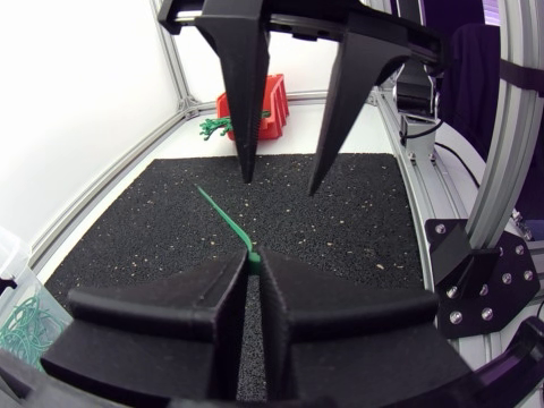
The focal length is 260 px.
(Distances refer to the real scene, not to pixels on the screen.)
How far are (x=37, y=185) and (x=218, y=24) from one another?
0.599 meters

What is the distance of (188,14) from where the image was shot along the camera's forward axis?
10.7 centimetres

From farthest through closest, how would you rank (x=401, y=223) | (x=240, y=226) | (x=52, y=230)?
(x=52, y=230)
(x=240, y=226)
(x=401, y=223)

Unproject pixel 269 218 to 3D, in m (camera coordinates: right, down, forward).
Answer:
(-0.004, 0.022, 0.390)

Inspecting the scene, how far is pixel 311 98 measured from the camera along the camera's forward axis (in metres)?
0.791

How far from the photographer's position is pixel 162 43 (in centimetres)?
74.6

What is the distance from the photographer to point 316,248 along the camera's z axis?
327mm

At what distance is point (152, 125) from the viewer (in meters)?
0.776

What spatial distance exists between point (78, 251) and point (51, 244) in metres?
0.120

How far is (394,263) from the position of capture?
0.285 metres

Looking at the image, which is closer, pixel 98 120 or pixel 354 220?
pixel 354 220

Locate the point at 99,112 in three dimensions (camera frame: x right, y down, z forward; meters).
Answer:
(-0.477, -0.247, 0.562)

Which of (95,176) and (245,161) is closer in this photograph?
(245,161)

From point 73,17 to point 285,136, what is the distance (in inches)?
27.00

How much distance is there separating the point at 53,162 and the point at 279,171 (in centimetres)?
53.4

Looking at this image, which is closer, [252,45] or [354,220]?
[252,45]

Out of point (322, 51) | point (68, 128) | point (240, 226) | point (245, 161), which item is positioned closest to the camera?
point (245, 161)

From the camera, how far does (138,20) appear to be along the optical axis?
24.51 inches

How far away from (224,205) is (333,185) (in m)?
0.187

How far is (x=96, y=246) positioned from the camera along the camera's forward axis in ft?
1.292

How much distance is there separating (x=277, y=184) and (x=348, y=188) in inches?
4.94

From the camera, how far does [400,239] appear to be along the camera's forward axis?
0.310m

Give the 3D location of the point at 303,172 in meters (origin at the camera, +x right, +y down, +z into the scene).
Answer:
(0.058, -0.057, 0.470)
